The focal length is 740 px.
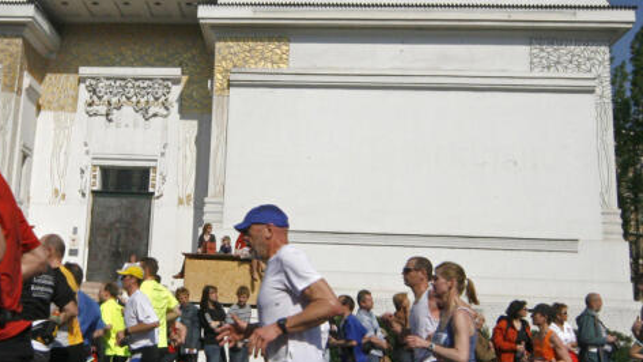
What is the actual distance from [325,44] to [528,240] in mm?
7722

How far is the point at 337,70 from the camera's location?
70.0 ft

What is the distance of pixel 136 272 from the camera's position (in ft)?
26.6

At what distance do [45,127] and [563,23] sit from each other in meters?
15.5

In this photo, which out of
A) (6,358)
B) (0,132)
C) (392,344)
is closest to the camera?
(6,358)

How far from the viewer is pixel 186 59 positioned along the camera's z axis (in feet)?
75.8

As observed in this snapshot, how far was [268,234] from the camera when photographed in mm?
4307

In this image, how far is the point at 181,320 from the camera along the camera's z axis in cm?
1141

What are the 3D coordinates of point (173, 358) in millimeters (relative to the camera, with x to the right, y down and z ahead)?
(-1902, 2274, 9211)

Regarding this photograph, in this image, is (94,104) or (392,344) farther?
(94,104)

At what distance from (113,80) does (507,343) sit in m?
15.9

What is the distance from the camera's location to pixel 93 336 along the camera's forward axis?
717 cm

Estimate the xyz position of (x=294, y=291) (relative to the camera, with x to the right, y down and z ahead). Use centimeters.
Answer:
(-16, 62, 411)

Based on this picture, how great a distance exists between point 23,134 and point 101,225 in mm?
3609

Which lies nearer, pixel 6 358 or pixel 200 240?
pixel 6 358

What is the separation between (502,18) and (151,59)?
10.5m

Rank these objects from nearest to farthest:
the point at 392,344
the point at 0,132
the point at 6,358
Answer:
the point at 6,358
the point at 392,344
the point at 0,132

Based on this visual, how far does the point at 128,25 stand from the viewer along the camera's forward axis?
23.3m

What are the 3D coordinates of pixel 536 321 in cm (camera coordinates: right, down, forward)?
(291, 195, 1062)

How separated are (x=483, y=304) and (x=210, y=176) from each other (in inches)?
319

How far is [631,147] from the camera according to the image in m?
36.2

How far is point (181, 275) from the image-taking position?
15.5 m
